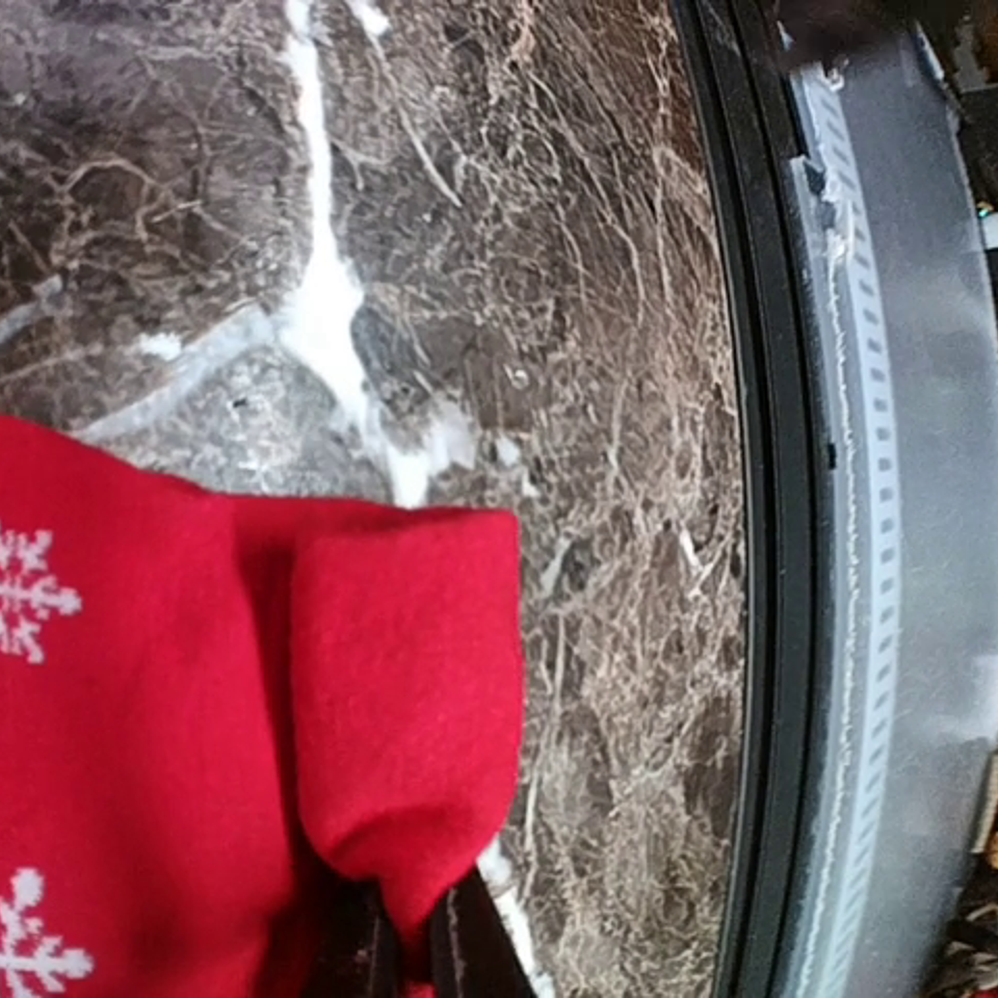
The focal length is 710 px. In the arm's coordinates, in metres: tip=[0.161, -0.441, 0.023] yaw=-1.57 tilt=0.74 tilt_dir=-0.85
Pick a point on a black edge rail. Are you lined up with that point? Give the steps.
Black edge rail: pixel (743, 104)
Spot straight below the gripper: (378, 858)
Gap right in the picture ≈ 0.131 m
Gap up in the picture ≈ 0.176 m
Picture right, in the arm's axes = (cos(yaw), sin(yaw)) = (cos(-1.57), sin(-1.57)) = (0.001, -1.000)
Picture up, in the arm's axes = (-sin(yaw), cos(yaw)) = (1.000, 0.001)
Move = gap right · picture right + gap up · picture up = 0.131 · (0.001, -1.000) + 0.176 · (1.000, 0.001) = (0.176, -0.131) m
Target = tip + move = (0.161, -0.441) + (0.176, -0.131) = (0.337, -0.572) m
Distance to move = √(0.176² + (-0.131)²) = 0.219 m
Lined up (within 0.02 m)? 0.219 ≥ 0.02, so no
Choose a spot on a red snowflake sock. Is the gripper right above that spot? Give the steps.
Red snowflake sock: pixel (88, 712)
Spot straight below the gripper: (378, 858)
Gap right in the picture ≈ -0.042 m
Gap up in the picture ≈ 0.030 m
Picture right, in the arm's axes = (cos(yaw), sin(yaw)) = (cos(-1.57), sin(-1.57)) = (0.001, -1.000)
Picture up, in the arm's axes = (-sin(yaw), cos(yaw)) = (1.000, 0.001)
Move = gap right · picture right + gap up · picture up = -0.042 · (0.001, -1.000) + 0.030 · (1.000, 0.001) = (0.030, 0.042) m
Target = tip + move = (0.161, -0.441) + (0.030, 0.042) = (0.191, -0.399) m
Distance to move = √(0.030² + 0.042²) = 0.052 m
Lined up (within 0.02 m)? 0.052 ≥ 0.02, so no
